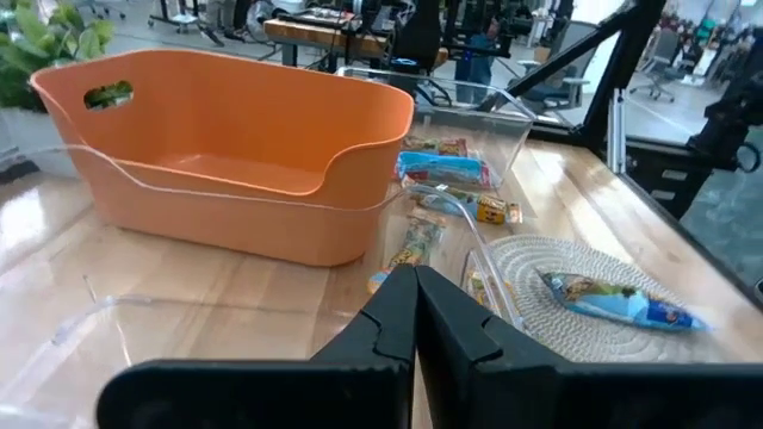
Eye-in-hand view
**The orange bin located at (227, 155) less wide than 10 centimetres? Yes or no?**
no

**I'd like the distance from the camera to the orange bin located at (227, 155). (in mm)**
456 millimetres

